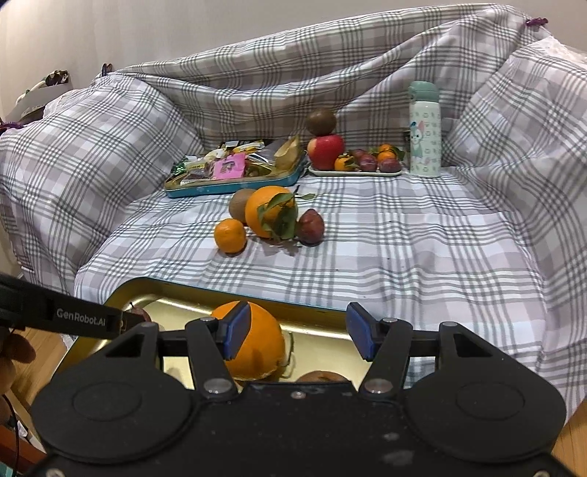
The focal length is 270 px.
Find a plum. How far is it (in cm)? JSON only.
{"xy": [310, 224], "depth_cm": 33.5}
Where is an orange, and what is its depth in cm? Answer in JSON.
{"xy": [229, 232], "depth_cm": 33.7}
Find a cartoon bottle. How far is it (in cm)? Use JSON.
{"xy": [425, 106], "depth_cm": 43.3}
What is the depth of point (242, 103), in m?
0.563
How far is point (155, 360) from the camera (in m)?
0.065
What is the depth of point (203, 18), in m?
0.494
